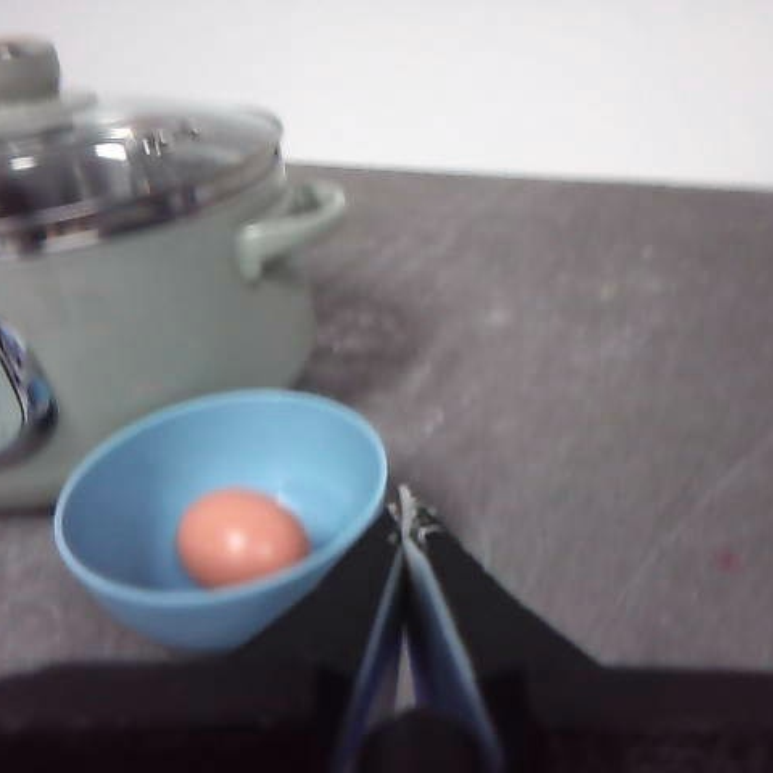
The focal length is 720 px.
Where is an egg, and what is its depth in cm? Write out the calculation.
Pixel: (235, 532)
Opposite edges: (179, 553), (292, 515)
Size in pixels = √((292 - 179)² + (553 - 515)²) = 119 px
Real size ≈ 4.5 cm
Distance = focal length · real size / size in pixels = 720 · 4.5 / 119 = 27.2 cm
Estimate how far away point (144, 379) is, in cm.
30.7
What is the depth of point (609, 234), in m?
0.606
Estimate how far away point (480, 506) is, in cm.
33.1
